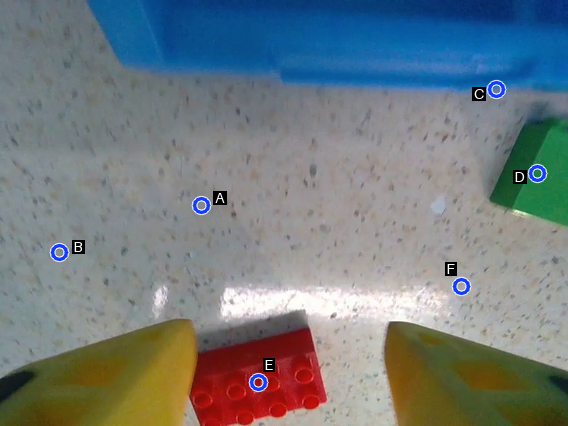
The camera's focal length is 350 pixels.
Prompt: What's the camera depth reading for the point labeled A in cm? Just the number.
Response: 15.7

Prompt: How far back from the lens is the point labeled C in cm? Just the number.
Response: 15.1

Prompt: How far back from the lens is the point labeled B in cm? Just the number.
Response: 15.9

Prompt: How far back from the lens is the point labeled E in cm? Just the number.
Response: 16.0

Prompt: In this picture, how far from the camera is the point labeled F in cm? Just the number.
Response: 17.8

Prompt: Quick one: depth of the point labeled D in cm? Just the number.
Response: 14.8

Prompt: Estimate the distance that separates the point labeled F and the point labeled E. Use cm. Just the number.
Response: 11.3

